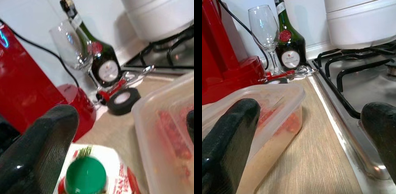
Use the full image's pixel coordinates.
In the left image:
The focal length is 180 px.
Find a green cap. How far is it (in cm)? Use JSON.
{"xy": [85, 177], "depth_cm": 12.7}
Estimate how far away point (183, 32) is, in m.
0.452
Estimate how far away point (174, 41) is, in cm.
47.1
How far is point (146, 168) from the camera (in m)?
0.146
